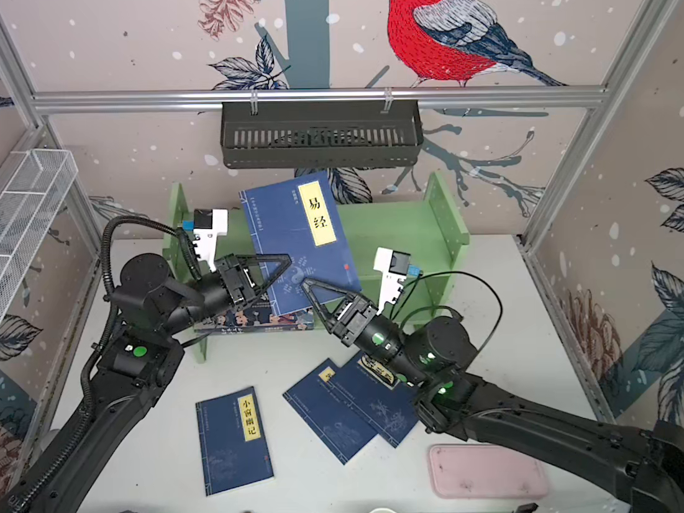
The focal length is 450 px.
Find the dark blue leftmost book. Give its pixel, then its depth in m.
(235, 448), 0.865 m
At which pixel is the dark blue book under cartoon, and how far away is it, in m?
(324, 397), 0.928 m
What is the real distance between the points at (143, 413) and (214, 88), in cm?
70.9
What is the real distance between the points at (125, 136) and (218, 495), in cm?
78.6
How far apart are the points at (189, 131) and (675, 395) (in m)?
1.073
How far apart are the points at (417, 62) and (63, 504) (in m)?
0.945
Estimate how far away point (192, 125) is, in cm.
101.4
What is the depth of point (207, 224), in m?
0.611
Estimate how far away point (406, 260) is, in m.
0.606
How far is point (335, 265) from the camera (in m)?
0.636
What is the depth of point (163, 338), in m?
0.553
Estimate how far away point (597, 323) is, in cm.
99.2
